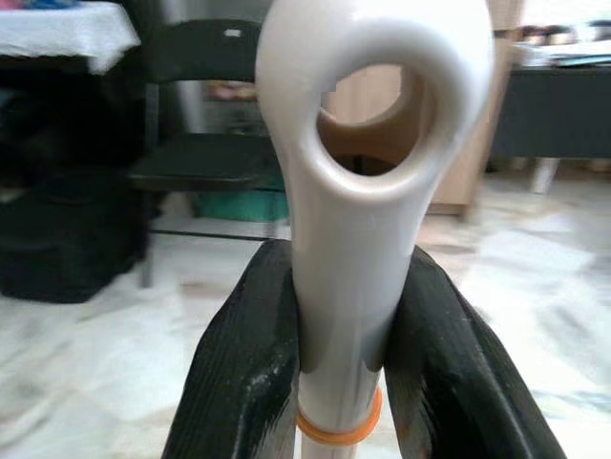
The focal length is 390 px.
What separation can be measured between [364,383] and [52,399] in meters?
1.128

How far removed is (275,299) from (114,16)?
144.5cm

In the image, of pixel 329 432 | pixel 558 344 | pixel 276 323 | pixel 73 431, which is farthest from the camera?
pixel 558 344

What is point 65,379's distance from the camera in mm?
972

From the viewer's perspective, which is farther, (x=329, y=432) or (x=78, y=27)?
(x=78, y=27)

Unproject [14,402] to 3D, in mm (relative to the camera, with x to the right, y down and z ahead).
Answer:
(-712, 422, 932)

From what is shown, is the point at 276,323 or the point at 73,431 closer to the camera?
the point at 276,323

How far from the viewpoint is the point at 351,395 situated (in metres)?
0.086

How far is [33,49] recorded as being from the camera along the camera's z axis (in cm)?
112.5

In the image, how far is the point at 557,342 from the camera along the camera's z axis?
3.453 feet

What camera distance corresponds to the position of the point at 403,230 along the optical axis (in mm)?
61

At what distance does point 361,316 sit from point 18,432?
114.4 centimetres

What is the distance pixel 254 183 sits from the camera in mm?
1017

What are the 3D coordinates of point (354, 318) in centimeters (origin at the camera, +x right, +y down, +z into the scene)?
(0.8, 1.6, 6.9)

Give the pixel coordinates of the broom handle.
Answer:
[368, 143]

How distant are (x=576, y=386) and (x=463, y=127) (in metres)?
1.167

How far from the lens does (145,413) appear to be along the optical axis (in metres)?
0.901

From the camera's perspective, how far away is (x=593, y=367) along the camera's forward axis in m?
0.994
